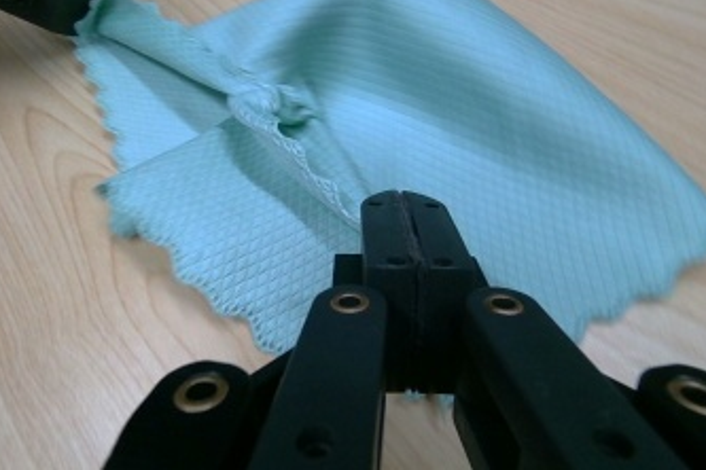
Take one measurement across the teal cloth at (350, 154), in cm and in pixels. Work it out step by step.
Real size ≈ 16.4 cm
Edge pixels: (120, 164), (654, 142)
Apparent size = √((654 - 120)² + (164 - 142)²) = 534 px
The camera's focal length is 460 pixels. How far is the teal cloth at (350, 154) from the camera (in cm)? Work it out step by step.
Depth = focal length · real size / apparent size = 460 · 16.4 / 534 = 14.1 cm
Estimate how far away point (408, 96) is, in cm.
14.8
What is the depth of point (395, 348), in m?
0.08
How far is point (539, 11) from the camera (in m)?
0.18
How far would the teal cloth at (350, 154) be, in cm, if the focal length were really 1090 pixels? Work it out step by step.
Depth = focal length · real size / apparent size = 1090 · 16.4 / 534 = 33.5 cm
